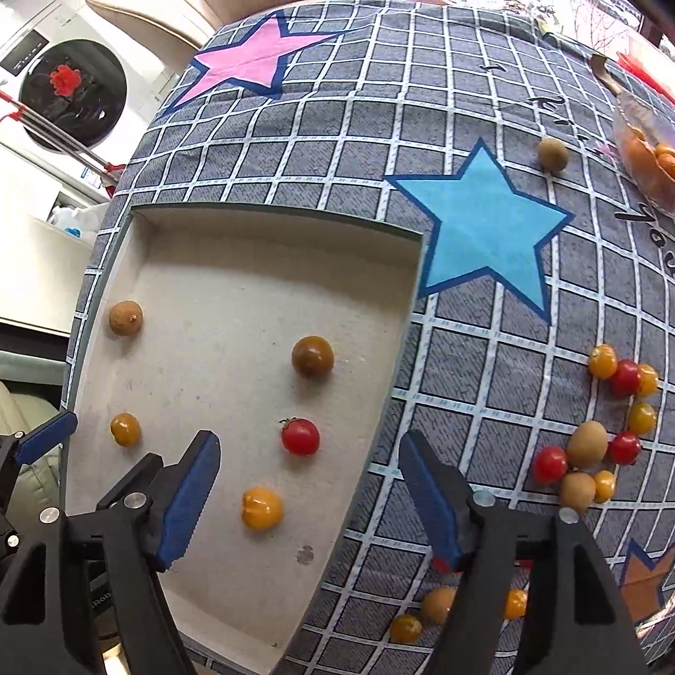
With fingers that open to 0.009m, is the dark brown fruit at pixel (x=311, y=357) too wide for the gripper to close around it? (yes/no) Yes.
Quick check: is the small red cherry tomato at pixel (x=300, y=434) less than 0.05m wide? (yes/no) Yes.
How far should the small red cherry tomato at pixel (x=300, y=434) move left/right, up/down and forward/back, in the camera's frame, to reach where the dark brown fruit at pixel (x=311, y=357) is? Answer in meters. Roughly is fine. right by 0.01, up by 0.04, forward by 0.00
